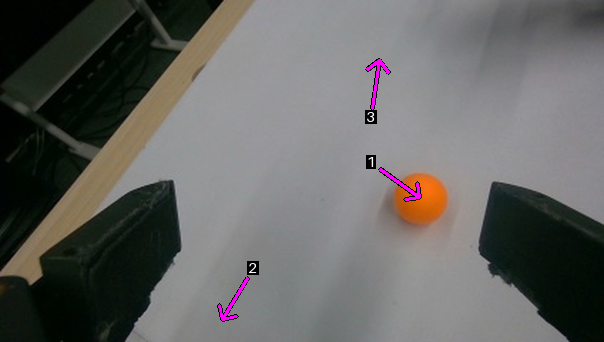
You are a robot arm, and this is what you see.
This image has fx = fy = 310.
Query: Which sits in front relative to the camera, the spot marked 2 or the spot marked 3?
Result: spot marked 2
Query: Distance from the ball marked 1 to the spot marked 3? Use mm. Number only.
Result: 200
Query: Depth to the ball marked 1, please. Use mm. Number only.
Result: 230
